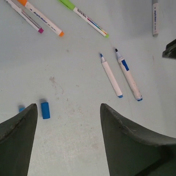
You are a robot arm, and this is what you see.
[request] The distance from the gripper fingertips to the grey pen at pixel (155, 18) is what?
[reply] My estimate: 414 mm.
